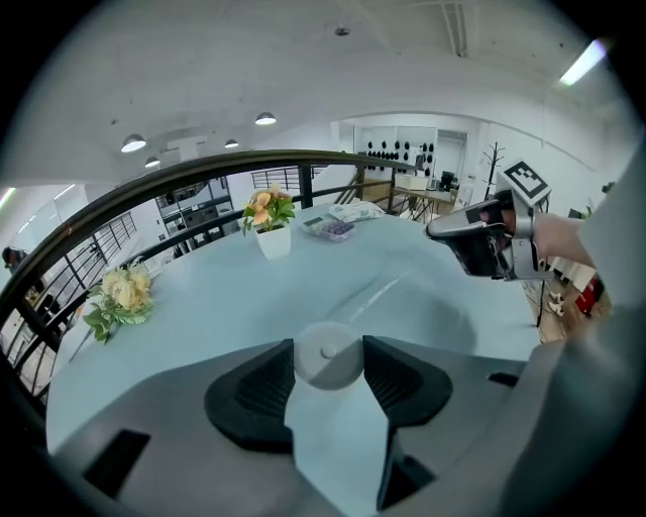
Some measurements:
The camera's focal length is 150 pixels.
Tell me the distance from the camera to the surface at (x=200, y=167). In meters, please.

0.365 metres.

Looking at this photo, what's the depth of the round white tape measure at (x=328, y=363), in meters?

0.088 metres.

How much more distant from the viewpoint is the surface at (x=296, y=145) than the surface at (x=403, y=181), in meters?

2.592 metres.

